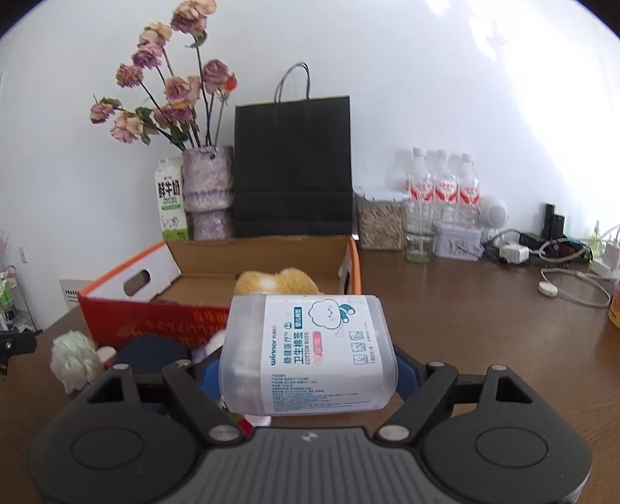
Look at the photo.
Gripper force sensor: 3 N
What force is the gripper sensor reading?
The gripper force sensor reads 3 N.
is the red box near [154, 322] closer than 13cm to the camera
no
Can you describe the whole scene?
A dark gripper holds a labelled plastic container in front of a brown table against a white wall. On the table are an open box with something fluffy and tan in it, a black paper bag, a vase of flowers, a carton and some clear bottles. Cables and small devices sit on the right side.
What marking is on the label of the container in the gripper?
It has a cartoon cloud-like shape with a face, along with printed text.
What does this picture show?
A robot gripper holds a translucent plastic container with a printed label over a brown table scattered with household items.
What's the camera's distance to the white-green puff near [71, 361]?
20.3cm
